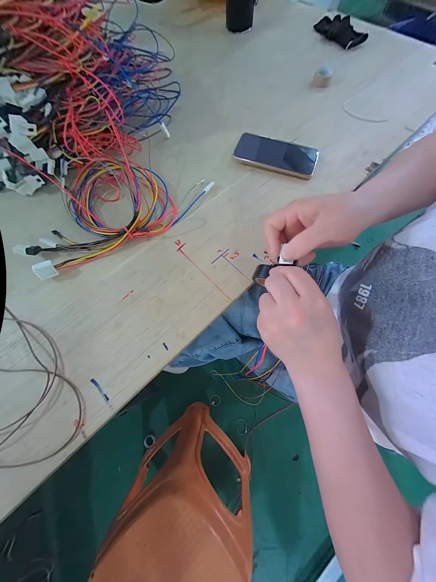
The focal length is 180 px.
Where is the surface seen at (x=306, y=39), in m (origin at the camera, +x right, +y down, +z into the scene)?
(0.262, -0.747, 0.545)

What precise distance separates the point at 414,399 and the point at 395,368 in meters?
0.025

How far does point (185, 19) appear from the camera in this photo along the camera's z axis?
1.952 ft

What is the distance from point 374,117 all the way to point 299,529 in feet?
4.389

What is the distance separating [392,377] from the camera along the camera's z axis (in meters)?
0.170

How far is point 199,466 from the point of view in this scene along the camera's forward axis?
1.647 ft

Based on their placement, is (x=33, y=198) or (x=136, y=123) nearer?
(x=33, y=198)

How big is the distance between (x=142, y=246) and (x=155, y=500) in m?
0.548

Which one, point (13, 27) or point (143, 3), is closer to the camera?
point (13, 27)

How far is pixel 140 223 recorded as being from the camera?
319 mm

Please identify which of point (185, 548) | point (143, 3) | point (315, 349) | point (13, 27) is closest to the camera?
point (315, 349)

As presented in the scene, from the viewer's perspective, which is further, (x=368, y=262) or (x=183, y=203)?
(x=183, y=203)

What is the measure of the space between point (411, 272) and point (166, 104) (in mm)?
593

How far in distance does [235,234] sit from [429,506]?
1.163 feet

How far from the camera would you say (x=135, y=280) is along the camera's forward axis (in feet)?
0.982

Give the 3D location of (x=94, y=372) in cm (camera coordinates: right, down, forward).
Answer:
(-17.2, 11.3, 25.4)

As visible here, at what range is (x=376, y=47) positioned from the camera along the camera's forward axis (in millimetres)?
502

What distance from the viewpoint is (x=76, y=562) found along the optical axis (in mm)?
712

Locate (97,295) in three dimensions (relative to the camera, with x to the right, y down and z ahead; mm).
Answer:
(-191, 8, 292)

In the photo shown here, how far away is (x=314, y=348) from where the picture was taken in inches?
6.90

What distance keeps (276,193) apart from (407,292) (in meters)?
0.263

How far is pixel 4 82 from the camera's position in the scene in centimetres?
27.6

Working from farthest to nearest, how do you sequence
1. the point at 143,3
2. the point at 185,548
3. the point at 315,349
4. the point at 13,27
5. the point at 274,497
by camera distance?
the point at 274,497 → the point at 143,3 → the point at 185,548 → the point at 13,27 → the point at 315,349
